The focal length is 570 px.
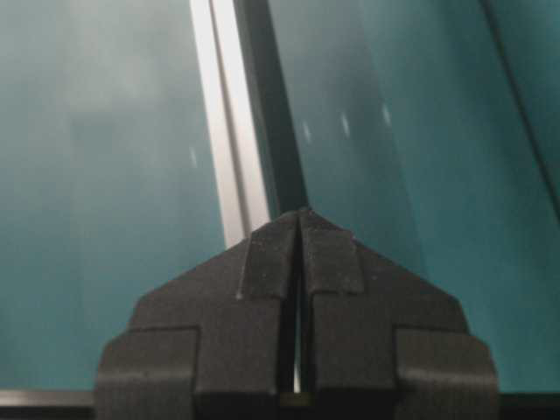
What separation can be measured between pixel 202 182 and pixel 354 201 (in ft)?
0.358

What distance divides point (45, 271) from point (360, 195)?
0.229 m

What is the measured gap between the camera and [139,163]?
42.0 centimetres

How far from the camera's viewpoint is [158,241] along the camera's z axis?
0.402 m

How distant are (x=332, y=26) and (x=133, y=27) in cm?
15.7

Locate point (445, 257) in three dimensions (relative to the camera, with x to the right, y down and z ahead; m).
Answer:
(0.111, 0.026, 0.374)

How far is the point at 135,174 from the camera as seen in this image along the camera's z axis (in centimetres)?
41.8

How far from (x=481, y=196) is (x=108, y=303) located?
265mm

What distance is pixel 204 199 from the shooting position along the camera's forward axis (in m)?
0.405

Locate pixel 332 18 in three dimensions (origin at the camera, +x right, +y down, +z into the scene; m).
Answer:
(0.043, -0.152, 0.432)

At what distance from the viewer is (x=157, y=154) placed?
0.420m

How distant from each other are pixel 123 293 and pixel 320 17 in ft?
0.827

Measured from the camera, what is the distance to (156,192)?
0.413 metres

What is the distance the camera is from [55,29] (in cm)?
45.6

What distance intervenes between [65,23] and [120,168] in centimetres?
13.6

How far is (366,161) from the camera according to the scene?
0.400 metres

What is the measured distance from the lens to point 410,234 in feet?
1.252

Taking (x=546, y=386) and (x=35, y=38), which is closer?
(x=546, y=386)

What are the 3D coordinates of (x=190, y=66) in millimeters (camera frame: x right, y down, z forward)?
(-66, -116, 434)

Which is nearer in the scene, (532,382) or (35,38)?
(532,382)
